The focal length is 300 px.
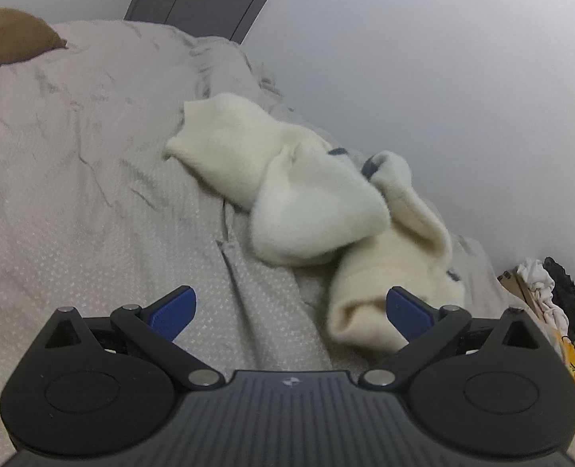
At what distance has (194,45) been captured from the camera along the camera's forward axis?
0.695 metres

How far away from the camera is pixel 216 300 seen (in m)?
0.254

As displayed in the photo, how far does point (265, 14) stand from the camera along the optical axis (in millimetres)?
1117

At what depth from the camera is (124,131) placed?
33.3 centimetres

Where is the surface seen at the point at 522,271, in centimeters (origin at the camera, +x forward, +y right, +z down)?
(103.8, 106.2, 18.8)

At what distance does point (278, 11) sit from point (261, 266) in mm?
1315

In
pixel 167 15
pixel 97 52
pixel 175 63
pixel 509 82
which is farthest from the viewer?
pixel 167 15

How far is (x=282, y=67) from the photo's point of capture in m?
1.216

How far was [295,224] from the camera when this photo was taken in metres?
0.305

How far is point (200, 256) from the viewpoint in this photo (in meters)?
0.279

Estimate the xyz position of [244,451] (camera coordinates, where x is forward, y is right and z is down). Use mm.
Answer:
(41, -8, 37)

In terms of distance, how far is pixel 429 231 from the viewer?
321mm

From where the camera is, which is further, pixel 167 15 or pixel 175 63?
pixel 167 15

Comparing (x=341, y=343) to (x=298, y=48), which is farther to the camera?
(x=298, y=48)

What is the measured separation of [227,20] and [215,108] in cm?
120.0

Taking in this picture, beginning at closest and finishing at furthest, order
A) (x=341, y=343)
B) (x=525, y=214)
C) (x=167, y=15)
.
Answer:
(x=341, y=343) → (x=525, y=214) → (x=167, y=15)

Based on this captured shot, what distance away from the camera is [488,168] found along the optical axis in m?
1.052

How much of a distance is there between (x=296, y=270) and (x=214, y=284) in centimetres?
9.3

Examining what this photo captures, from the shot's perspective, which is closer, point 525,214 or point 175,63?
point 175,63

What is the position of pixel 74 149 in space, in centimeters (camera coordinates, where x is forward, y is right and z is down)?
(26.9, -24.6, -9.3)

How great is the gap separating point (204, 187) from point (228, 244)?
8.9 cm

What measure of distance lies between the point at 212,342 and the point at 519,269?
4.641ft

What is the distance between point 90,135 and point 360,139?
44.52 inches
